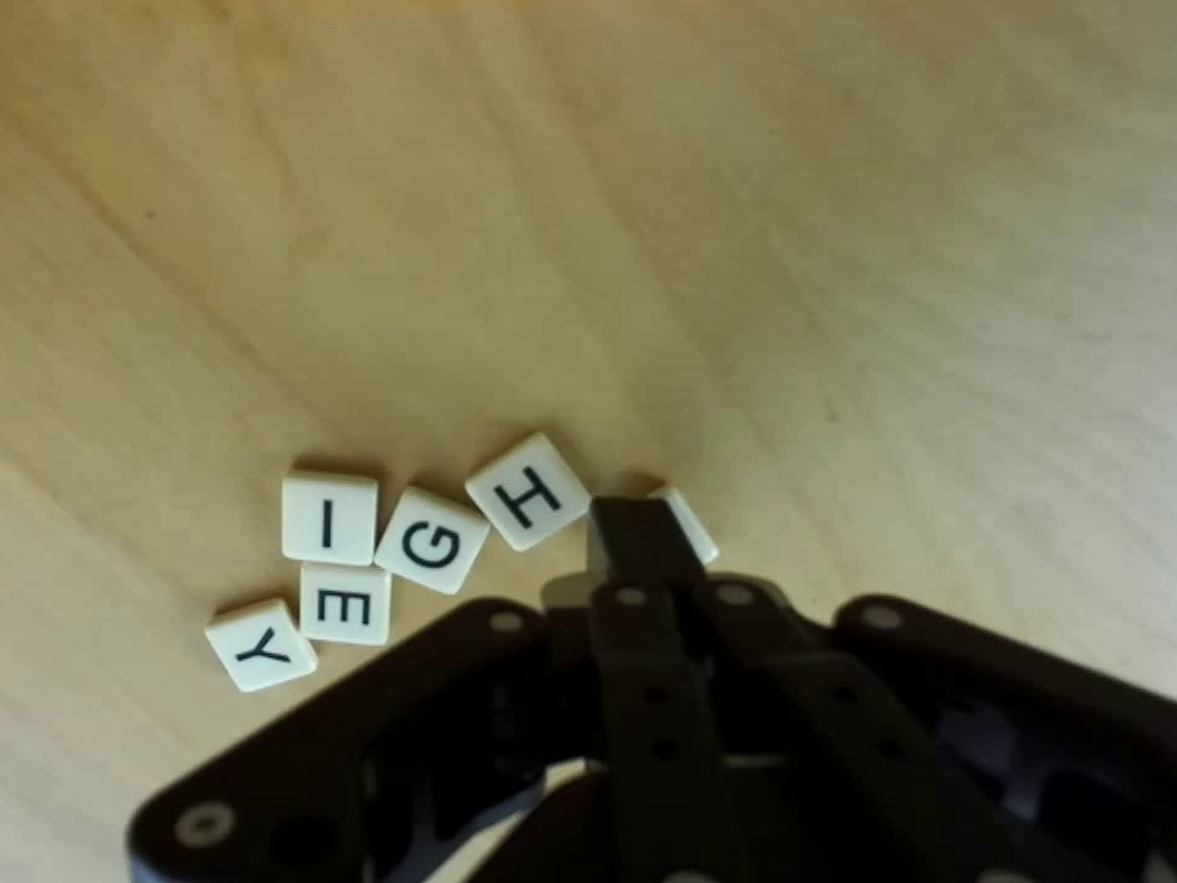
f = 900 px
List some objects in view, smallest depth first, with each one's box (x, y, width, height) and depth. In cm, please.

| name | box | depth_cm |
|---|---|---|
| white letter tile | [466, 433, 125, 118] | 17.6 |
| white letter tile | [282, 471, 97, 94] | 17.9 |
| white letter tile | [375, 487, 115, 108] | 18.1 |
| white letter tile | [300, 563, 91, 82] | 18.8 |
| white letter tile | [205, 598, 113, 94] | 19.3 |

